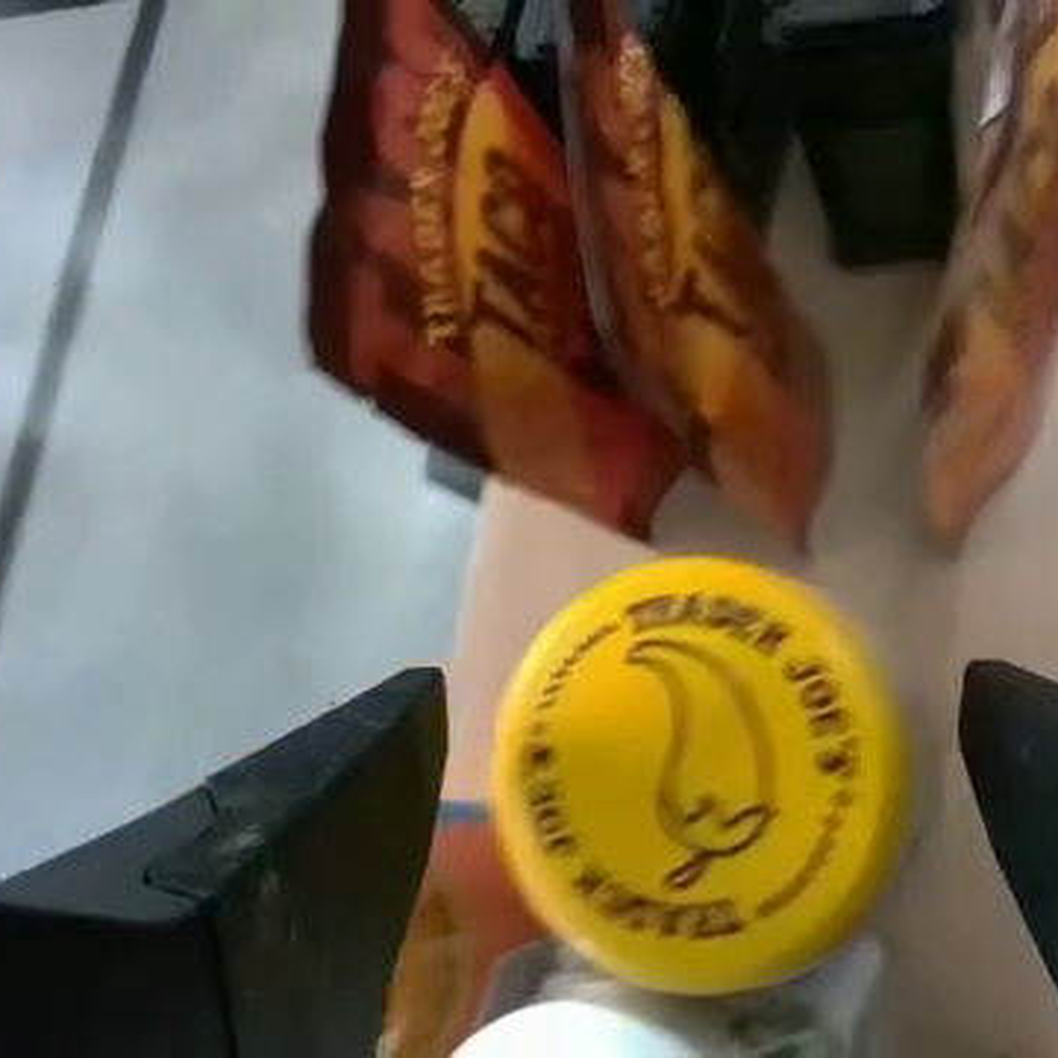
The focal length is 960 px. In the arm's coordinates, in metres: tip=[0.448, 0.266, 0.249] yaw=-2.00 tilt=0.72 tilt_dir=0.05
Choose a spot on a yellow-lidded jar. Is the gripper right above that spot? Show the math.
Yellow-lidded jar: at (700, 771)
Spot straight below the gripper: (710, 702)
Gap right in the picture ~ -0.001 m
Gap up in the picture ~ -0.007 m
Picture right, in the arm's axes = (cos(yaw), sin(yaw)) = (cos(-2.00), sin(-2.00)) = (-0.416, -0.909)
Picture up, in the arm's axes = (-sin(yaw), cos(yaw)) = (0.909, -0.416)
Move = gap right * picture right + gap up * picture up = -0.001 * (-0.416, -0.909) + (-0.007) * (0.909, -0.416) = (-0.006, 0.004) m
Target = tip + move = (0.448, 0.266) + (-0.006, 0.004) = (0.442, 0.270) m
Length of the move = sqrt((-0.006)**2 + 0.004**2) = 0.007 m
Lined up (within 0.02 m)? 0.007 < 0.02, so yes
